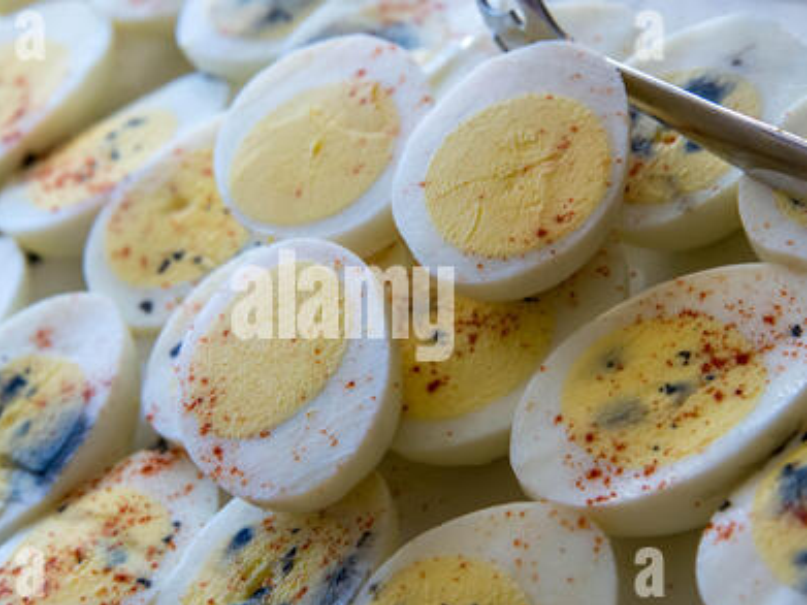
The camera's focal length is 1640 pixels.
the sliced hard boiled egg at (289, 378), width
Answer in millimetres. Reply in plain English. Side to side, the width of the sliced hard boiled egg at (289, 378) is about 39 mm.
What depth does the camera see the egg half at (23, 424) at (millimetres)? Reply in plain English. Along the camera's viewing axis, the egg half at (23, 424) is 327 mm out.
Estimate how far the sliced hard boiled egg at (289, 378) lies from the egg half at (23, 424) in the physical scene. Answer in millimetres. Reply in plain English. The direct distance between the egg half at (23, 424) and the sliced hard boiled egg at (289, 378) works out to 69 mm.
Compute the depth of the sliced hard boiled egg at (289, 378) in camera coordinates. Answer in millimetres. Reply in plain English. The z-distance from the camera to the sliced hard boiled egg at (289, 378) is 285 mm.
